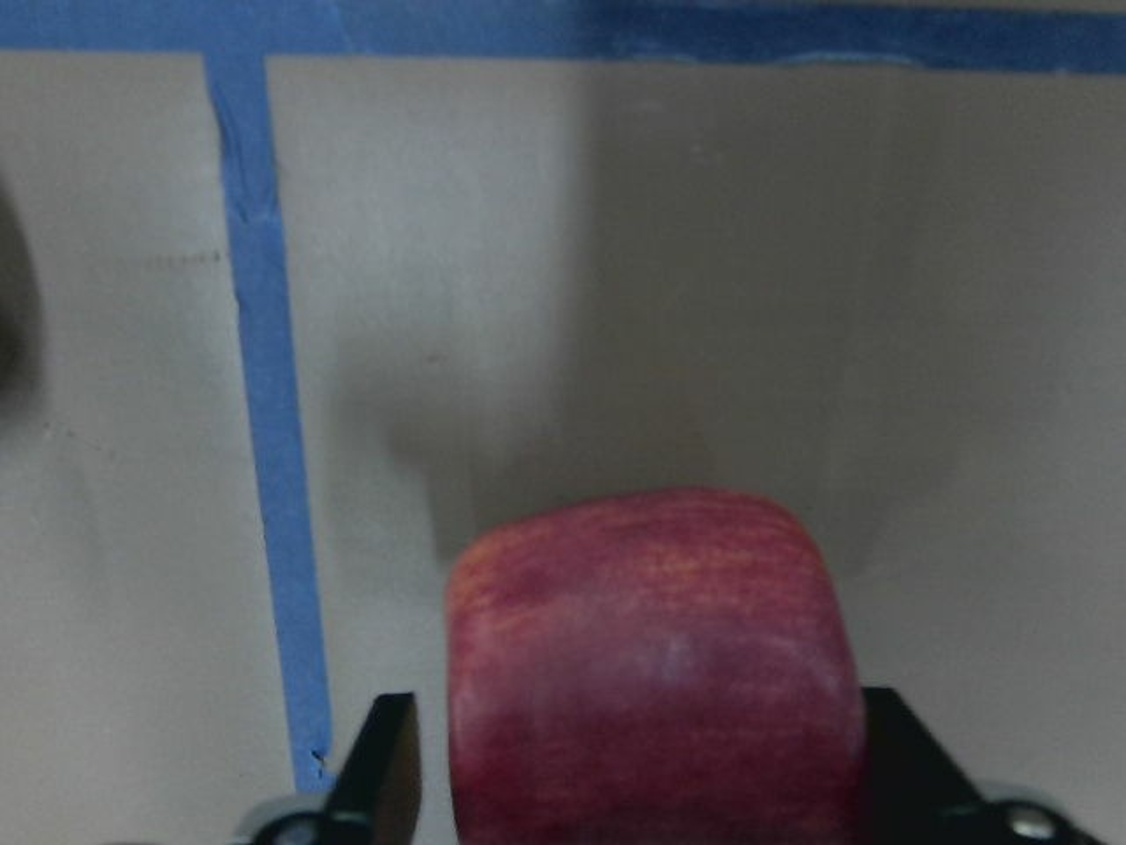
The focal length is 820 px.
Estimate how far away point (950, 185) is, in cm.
15.5
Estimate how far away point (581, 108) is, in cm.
14.6
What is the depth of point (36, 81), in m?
0.140
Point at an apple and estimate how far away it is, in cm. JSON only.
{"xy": [655, 687], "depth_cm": 11.6}
